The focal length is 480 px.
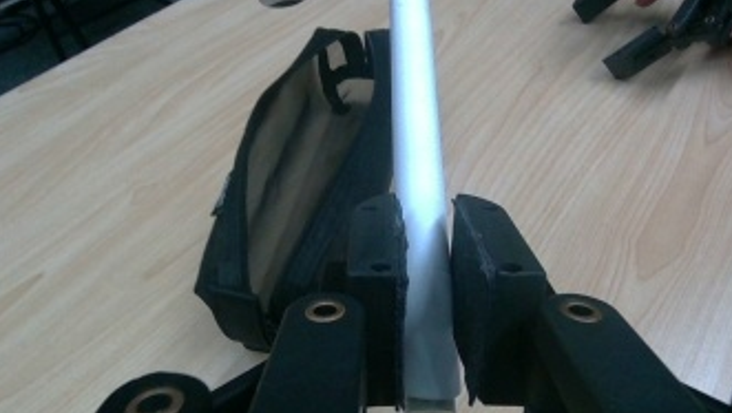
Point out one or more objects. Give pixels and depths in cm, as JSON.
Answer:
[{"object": "black pencil case", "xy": [293, 188], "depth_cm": 30.8}, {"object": "white tube", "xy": [419, 177], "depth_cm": 12.0}]

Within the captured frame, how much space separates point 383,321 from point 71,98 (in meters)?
0.412

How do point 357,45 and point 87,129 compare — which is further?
point 87,129

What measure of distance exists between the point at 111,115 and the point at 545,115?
0.326 meters

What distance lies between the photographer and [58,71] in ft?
1.386

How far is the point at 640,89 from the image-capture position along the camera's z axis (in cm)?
35.1

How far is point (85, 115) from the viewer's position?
0.380m

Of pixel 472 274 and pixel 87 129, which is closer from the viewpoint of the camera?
pixel 472 274

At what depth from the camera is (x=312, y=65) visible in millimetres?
307

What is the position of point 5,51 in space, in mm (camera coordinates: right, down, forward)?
(-1177, -506, 1612)

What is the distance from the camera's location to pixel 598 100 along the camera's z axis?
346 mm

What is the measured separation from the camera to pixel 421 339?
9.2 cm

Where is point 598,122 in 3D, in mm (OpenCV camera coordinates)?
(162, -59, 331)

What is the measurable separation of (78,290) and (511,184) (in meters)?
0.264

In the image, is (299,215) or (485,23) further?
(485,23)

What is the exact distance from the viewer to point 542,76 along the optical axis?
1.210 feet

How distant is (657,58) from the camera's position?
1.104 ft

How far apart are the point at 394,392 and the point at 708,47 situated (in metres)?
0.430
